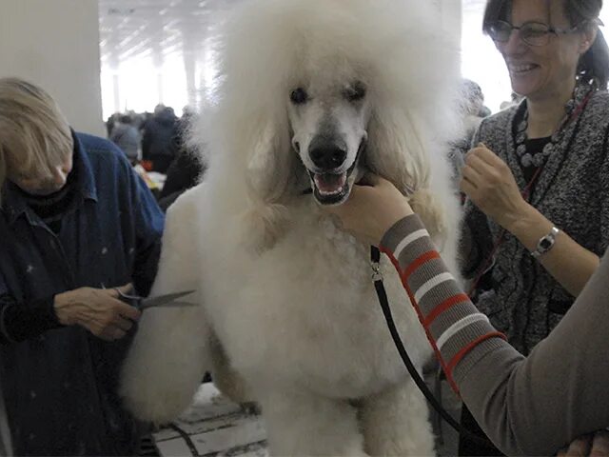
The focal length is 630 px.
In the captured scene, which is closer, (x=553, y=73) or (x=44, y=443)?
(x=553, y=73)

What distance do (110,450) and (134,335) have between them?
0.69 ft

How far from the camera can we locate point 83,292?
3.27 feet

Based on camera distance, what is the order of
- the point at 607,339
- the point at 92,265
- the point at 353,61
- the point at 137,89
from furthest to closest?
1. the point at 137,89
2. the point at 92,265
3. the point at 353,61
4. the point at 607,339

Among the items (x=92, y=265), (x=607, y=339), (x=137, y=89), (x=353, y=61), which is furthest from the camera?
(x=137, y=89)

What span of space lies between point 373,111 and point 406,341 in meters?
0.30

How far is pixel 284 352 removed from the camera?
82 cm

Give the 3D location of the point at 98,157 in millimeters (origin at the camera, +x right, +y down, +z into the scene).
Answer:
(-369, -127, 1128)

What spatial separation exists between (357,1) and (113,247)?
61cm

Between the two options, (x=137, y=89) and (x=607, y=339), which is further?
(x=137, y=89)

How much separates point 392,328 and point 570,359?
10.9 inches

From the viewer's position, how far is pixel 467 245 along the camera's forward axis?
1020mm

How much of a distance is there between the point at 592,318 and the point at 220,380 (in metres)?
0.91

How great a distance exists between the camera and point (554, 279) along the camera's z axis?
90 centimetres

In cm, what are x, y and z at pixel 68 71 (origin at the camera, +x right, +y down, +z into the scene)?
(-54, -36, 146)

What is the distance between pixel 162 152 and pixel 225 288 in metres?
2.83

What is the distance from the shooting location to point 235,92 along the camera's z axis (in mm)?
820

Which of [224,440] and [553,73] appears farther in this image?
[224,440]

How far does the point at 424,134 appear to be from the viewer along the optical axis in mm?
826

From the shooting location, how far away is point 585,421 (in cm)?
46

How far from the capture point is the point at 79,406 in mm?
1112

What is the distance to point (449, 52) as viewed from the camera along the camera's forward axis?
819 millimetres

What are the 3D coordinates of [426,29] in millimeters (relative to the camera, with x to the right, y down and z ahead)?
(153, -248, 793)
